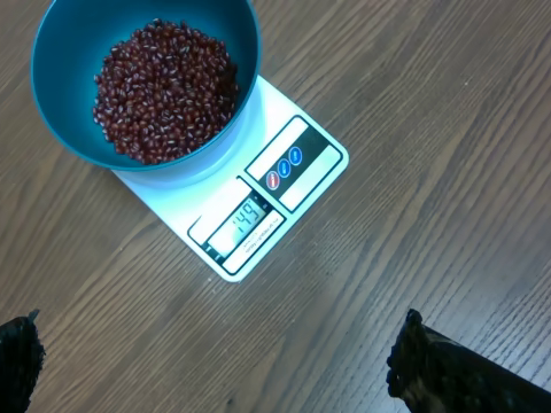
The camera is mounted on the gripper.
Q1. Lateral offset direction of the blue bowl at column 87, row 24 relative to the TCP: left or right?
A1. left

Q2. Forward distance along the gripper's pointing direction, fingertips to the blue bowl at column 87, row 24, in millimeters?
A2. 267

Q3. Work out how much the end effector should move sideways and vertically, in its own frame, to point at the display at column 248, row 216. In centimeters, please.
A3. right 2.2, down 7.6

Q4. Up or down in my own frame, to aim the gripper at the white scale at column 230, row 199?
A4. down

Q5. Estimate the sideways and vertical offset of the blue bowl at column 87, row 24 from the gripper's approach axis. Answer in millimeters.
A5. left 111, up 73

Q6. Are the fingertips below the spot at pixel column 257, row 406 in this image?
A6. Nope

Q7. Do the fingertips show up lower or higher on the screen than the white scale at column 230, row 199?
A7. Lower

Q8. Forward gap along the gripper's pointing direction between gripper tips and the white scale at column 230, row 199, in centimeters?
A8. 22.1

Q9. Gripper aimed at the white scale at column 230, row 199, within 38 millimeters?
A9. Nope

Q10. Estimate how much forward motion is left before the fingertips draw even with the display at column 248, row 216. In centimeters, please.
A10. 21.4

